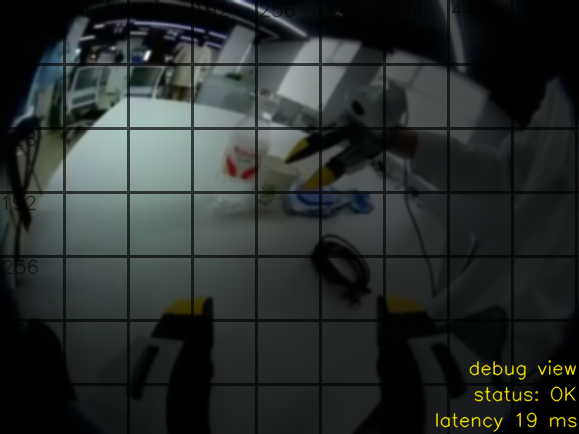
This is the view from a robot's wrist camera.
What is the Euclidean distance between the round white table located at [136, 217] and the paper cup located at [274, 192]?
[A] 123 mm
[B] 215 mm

B

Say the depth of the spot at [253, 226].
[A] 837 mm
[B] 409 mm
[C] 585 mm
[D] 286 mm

D

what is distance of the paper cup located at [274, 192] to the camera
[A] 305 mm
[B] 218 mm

A

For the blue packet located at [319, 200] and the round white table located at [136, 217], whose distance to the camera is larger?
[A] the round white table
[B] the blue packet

B

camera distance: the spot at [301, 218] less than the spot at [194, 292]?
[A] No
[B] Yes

A

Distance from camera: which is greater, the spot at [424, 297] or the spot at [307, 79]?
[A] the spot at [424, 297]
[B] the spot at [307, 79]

B

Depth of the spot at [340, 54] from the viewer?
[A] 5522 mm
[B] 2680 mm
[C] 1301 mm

B

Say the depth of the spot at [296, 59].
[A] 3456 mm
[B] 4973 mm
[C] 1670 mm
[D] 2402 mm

A

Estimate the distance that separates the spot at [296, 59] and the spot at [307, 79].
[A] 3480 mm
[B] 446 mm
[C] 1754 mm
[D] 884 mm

D

